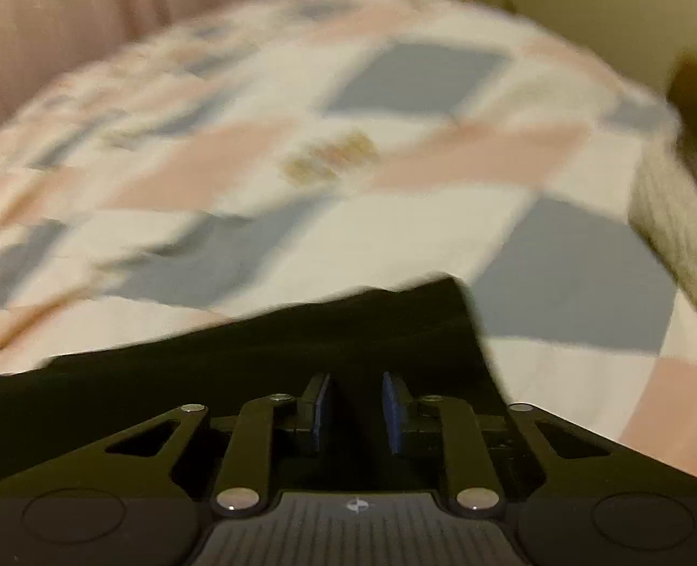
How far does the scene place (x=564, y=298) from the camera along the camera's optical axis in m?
0.21

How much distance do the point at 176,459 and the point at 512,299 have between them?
0.640 ft

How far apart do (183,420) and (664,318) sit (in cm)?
25.5

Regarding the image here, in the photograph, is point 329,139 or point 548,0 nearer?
point 329,139

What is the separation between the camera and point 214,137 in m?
0.41

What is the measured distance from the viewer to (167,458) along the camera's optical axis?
6.5 centimetres

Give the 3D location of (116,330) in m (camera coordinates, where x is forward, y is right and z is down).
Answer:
(0.251, -0.164, 0.033)

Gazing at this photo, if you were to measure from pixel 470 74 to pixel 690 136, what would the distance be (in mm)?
250

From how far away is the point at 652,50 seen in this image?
0.91m

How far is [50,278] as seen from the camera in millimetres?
316

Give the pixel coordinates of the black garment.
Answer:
[255, 355]

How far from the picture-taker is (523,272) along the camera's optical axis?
22.3 cm

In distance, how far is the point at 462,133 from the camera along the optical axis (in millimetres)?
343

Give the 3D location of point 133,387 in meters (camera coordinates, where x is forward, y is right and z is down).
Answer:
(0.160, -0.097, 0.047)

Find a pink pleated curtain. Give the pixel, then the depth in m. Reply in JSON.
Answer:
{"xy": [92, 4], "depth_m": 1.112}

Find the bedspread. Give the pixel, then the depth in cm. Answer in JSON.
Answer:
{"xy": [363, 182], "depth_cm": 31.6}

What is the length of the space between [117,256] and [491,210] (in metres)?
0.31

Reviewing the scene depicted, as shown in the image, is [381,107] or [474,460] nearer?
[474,460]

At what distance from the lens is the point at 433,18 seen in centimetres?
42.6

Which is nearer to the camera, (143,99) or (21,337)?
(21,337)
